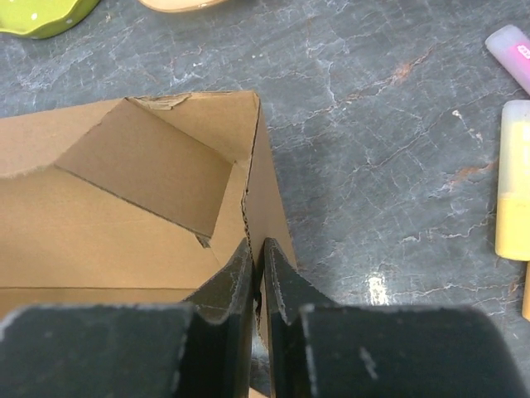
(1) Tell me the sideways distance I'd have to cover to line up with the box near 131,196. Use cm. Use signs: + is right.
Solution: -5.1
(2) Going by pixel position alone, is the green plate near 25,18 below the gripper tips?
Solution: no
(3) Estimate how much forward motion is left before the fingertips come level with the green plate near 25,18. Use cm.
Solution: 31.9
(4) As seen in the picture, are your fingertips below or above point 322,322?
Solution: above
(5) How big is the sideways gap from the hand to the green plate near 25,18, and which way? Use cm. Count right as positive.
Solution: -27.0
